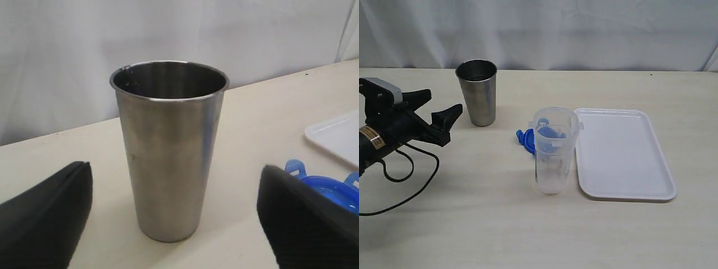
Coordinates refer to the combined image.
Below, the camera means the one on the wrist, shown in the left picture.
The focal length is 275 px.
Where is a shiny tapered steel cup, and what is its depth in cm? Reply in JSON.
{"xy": [168, 151], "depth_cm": 19.2}
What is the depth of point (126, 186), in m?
0.316
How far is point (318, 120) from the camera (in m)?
0.451
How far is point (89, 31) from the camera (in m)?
0.389
